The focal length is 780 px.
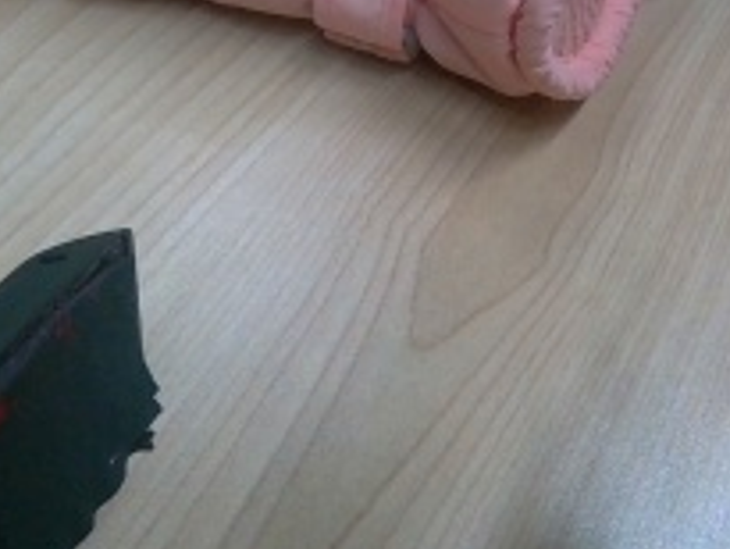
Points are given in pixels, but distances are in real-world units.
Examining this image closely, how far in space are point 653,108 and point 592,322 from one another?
66 mm

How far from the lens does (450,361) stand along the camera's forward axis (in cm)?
13.9

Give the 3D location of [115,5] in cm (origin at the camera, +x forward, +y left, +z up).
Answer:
(19.6, 6.4, 6.9)

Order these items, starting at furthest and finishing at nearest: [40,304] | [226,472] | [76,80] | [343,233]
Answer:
[76,80] → [343,233] → [226,472] → [40,304]

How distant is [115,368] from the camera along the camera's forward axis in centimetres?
9.0

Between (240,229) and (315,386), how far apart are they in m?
0.038

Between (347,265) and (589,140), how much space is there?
6.6cm

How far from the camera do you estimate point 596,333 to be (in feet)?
0.474

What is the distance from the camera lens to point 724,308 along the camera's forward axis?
149 millimetres

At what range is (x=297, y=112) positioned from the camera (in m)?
0.176

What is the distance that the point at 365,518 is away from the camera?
122mm

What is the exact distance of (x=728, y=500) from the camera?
4.98 inches

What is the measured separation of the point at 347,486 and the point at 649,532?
49mm

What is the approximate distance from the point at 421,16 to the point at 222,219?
0.064 metres

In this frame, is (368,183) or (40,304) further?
(368,183)

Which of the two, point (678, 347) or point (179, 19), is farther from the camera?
point (179, 19)

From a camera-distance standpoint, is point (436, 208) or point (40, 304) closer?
point (40, 304)

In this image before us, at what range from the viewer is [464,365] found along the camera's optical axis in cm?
13.9

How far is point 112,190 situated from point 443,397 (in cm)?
8.0

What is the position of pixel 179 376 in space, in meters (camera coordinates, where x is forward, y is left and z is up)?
(0.135, 0.032, -0.018)

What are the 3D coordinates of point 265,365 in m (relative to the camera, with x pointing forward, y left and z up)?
(0.137, 0.018, -0.016)

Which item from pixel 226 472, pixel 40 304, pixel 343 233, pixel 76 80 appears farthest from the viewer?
pixel 76 80

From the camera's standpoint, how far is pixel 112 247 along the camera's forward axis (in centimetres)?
9.1
